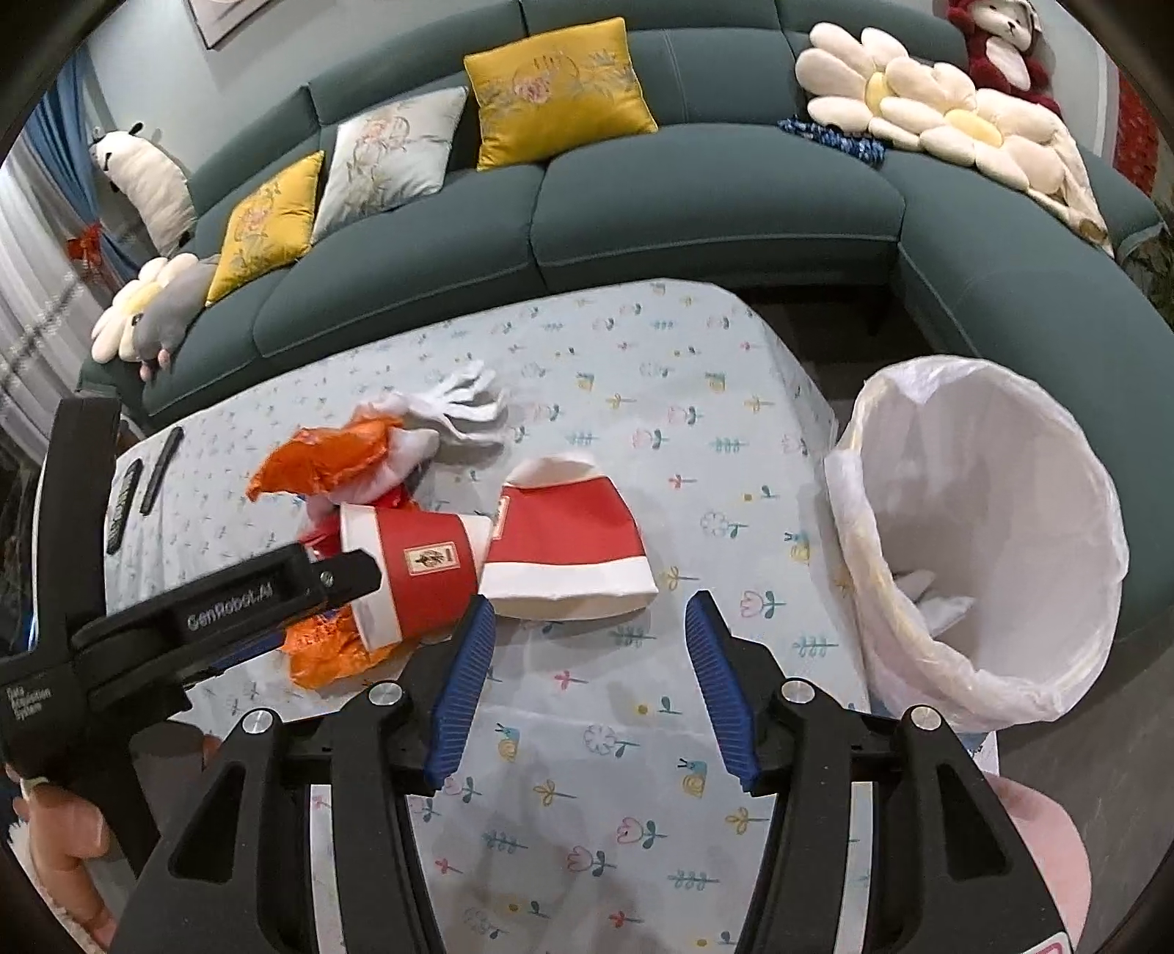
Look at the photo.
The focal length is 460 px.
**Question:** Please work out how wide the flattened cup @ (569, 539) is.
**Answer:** Around 7.8 cm across.

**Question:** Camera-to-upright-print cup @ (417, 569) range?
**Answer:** About 21.9 cm from the camera.

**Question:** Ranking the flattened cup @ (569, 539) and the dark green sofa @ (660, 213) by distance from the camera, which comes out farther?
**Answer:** The more distant is the dark green sofa.

